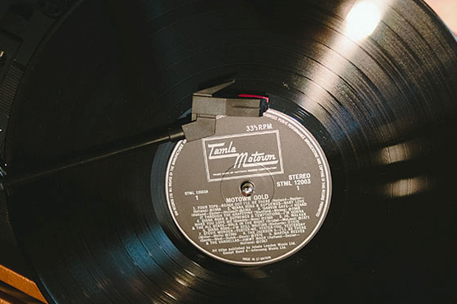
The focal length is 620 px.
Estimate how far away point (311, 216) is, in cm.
40.2
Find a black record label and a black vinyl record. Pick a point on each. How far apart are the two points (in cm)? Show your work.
Black record label: pixel (249, 188), depth ~ 39.8 cm
Black vinyl record: pixel (317, 206), depth ~ 40.1 cm
Gap in the image plane ~ 4.5 cm
Depth gap = 40.1 - 39.8 = 0.3 cm
Distance = sqrt(gap in the image plane**2 + depth gap**2) = sqrt(4.5**2 + 0.3**2) = 4.5 cm
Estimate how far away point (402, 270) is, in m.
0.377
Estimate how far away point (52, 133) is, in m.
0.360
